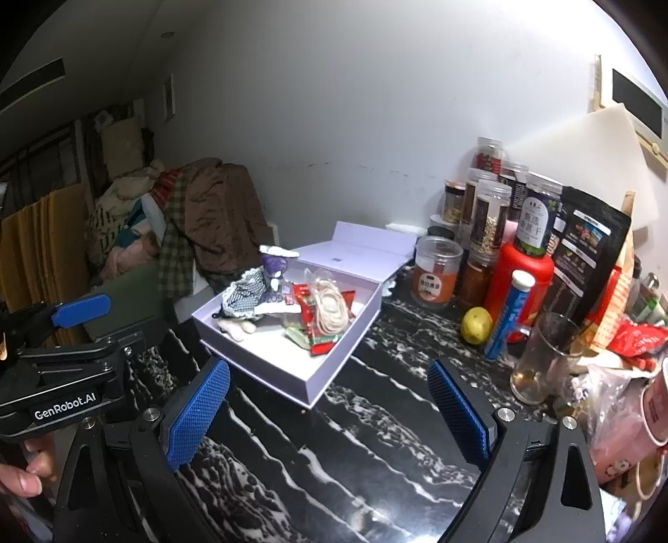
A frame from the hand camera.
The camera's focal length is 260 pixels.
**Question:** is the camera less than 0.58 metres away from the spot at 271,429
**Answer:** yes

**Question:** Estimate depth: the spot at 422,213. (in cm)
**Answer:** ~61.6 centimetres

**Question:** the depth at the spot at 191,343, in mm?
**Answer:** ~382 millimetres

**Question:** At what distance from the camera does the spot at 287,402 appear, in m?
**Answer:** ~0.301 metres

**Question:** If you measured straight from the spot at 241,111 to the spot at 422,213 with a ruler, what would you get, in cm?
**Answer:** ~89.0 centimetres

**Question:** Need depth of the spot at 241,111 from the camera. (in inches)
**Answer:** ~35.0 inches

